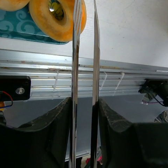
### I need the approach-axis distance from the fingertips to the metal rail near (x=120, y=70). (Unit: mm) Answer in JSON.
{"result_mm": 233}

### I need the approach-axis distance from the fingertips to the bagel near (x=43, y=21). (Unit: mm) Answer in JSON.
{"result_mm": 129}

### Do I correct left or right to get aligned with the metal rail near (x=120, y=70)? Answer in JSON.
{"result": "right"}

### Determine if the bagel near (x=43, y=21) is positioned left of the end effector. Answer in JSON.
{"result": true}

